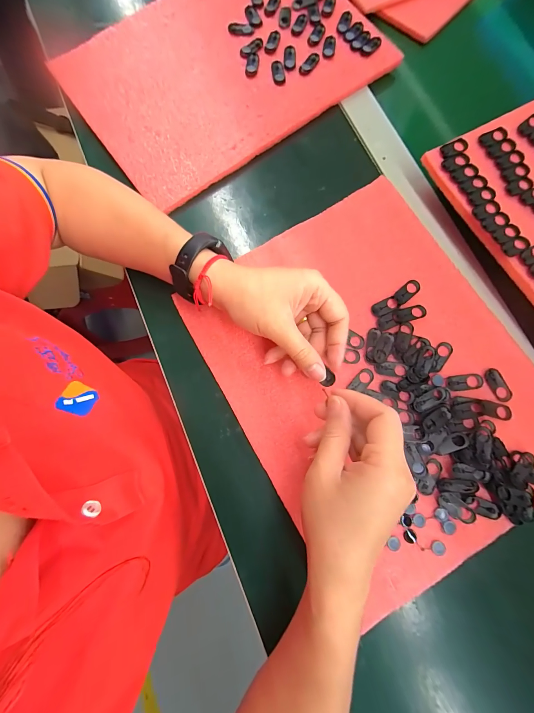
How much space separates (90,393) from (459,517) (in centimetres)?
32.1

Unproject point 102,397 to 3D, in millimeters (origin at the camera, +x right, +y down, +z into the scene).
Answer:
(-132, 33, 231)

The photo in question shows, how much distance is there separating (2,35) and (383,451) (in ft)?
6.182

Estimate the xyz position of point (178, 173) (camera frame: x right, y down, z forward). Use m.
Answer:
(-0.098, -0.201, 0.319)

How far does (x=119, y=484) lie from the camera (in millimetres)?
217

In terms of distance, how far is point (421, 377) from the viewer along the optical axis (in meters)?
0.267

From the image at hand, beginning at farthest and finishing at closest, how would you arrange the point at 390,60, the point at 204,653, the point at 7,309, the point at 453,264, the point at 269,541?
1. the point at 204,653
2. the point at 390,60
3. the point at 453,264
4. the point at 269,541
5. the point at 7,309

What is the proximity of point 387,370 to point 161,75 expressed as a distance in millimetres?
429

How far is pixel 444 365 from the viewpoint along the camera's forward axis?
27.4 cm

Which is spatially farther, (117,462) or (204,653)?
(204,653)

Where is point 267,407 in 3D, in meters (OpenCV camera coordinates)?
(0.000, 0.048, 0.272)

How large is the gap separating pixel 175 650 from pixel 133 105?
0.732 m

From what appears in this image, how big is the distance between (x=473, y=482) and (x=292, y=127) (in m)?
0.406

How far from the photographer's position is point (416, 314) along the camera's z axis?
0.283 m

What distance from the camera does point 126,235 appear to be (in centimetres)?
25.9

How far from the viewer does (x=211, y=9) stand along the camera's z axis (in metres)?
0.360

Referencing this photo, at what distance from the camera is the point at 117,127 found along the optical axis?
1.093 feet

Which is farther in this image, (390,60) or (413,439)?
(390,60)

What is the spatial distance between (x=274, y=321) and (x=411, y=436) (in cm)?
16.4

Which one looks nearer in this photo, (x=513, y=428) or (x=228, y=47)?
(x=513, y=428)

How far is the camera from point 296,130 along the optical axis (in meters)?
0.336

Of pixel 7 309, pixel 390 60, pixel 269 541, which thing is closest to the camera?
pixel 7 309

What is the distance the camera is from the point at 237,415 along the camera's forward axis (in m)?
0.269
